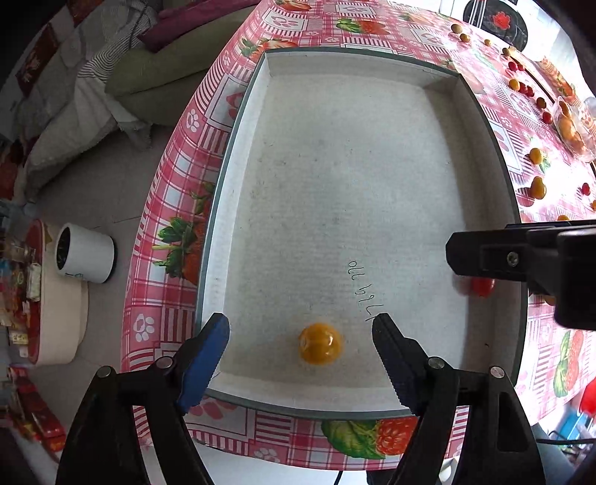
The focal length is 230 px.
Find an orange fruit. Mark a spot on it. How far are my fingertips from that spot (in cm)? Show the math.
Where the fingertips would meet: at (299, 314), depth ≈ 13.1 cm
Orange fruit: at (319, 343), depth ≈ 11.5 cm
Ahead = object depth − fingertip depth = 11.5 − 13.1 = -1.6 cm
Right of the fingertips ≈ 1.1 cm
Down from the fingertips ≈ 1.2 cm
Straight-line distance = √(ahead² + right² + down²) = √((-1.6)² + 1.1² + 1.2²) = 2.3 cm
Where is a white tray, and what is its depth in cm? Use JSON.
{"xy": [238, 156], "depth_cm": 14.9}
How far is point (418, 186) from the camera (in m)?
0.149
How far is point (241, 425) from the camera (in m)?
0.129
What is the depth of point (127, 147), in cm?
96.8
